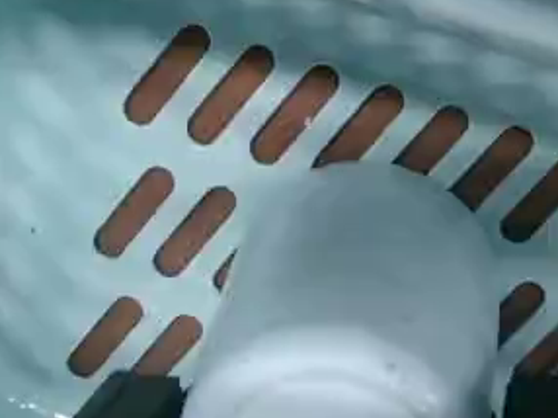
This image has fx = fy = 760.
depth at the spot at pixel 166,122 (inches) = 9
camera range to the spot at pixel 157,338 (inches) = 9
the spot at pixel 65,348 camera range (inches) = 10
lens-to-spot at pixel 55,397 distance (inches) = 10
Euclidean the spot at pixel 198,26–the spot at pixel 65,348 (inches) = 4
